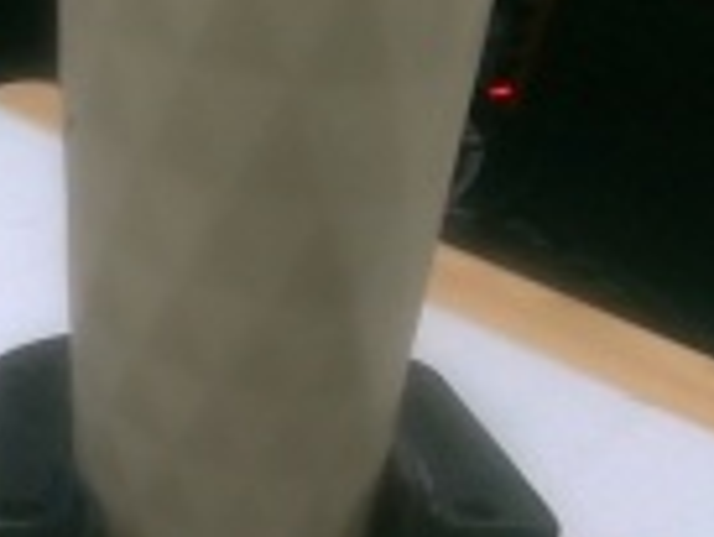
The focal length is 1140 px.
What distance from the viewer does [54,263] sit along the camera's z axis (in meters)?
0.424

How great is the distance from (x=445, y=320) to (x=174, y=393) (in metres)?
0.384

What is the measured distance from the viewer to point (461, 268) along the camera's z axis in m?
0.541

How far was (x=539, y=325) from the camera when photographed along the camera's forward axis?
0.503m

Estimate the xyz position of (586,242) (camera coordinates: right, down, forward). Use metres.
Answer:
(0.362, -0.035, 2.016)

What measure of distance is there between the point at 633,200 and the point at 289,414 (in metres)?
1.913

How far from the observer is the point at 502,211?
2149mm

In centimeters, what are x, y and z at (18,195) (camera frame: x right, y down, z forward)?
(-14.3, -3.2, 47.0)

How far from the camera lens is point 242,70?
6.3 centimetres

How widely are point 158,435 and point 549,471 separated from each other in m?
0.313

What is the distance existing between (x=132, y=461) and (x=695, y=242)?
186.1 cm

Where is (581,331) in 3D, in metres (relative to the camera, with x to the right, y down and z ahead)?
(0.090, 0.028, 0.508)

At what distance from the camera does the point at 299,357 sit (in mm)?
72

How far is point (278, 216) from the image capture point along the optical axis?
67 millimetres

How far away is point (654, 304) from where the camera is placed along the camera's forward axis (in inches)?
76.11

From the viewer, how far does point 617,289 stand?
6.516 ft
